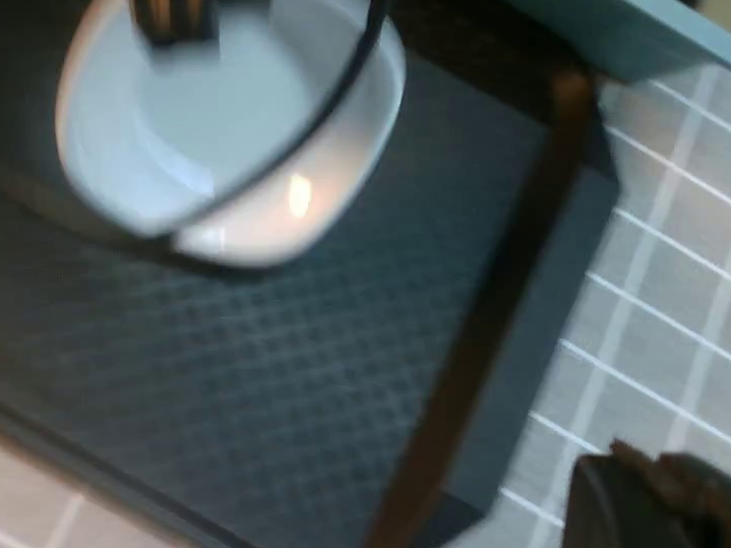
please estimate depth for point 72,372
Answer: around 0.384 m
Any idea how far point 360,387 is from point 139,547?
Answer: around 0.119 m
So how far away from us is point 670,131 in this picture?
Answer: around 0.512 m
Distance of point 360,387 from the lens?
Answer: around 0.422 m
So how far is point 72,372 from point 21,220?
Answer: around 0.070 m
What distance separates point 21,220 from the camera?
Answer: around 0.391 m
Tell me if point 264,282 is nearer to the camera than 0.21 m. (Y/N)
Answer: N
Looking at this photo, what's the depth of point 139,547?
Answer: around 0.381 m
